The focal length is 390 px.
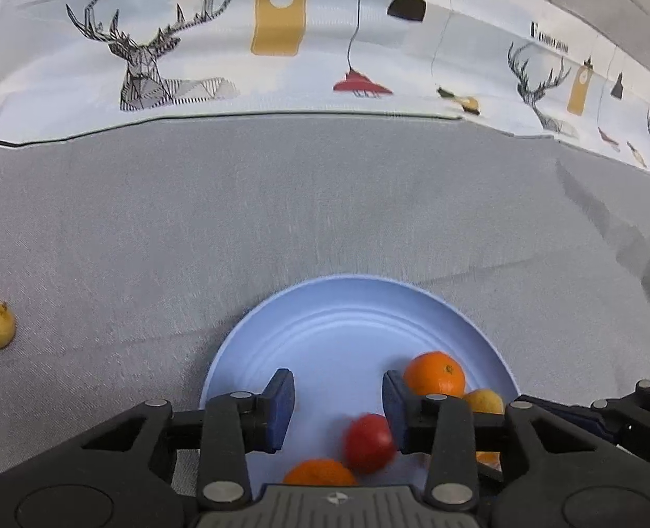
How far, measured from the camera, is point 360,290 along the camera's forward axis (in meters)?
0.246

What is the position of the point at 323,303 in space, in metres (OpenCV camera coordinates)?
(-0.001, 0.024, 0.239)

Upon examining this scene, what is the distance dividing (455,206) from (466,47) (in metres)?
0.321

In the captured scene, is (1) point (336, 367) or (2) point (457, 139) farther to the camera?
(2) point (457, 139)

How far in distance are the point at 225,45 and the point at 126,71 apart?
0.380ft

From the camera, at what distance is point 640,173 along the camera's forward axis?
0.637 metres

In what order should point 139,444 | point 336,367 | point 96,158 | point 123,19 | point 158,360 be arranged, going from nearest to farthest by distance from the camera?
point 139,444 < point 158,360 < point 336,367 < point 96,158 < point 123,19

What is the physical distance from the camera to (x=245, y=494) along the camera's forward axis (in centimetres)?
5.9

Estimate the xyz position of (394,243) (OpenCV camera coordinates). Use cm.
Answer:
(5.5, -1.7, 30.5)

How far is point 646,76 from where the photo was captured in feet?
2.135

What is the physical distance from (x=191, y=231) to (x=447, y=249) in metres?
0.204

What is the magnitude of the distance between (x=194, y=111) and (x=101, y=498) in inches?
14.02

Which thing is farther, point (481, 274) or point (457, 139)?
point (457, 139)

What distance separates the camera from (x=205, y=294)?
240 mm

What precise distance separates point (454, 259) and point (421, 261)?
3.3cm

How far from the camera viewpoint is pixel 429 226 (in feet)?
1.072

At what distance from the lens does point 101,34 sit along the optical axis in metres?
0.328

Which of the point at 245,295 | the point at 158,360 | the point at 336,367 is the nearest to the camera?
the point at 158,360

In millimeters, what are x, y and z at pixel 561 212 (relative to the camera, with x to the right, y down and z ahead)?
(283, -66, 403)

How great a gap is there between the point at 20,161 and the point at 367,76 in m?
0.404

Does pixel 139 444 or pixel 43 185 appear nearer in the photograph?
pixel 139 444

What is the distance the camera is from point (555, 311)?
0.308m

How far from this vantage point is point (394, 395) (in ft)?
0.385
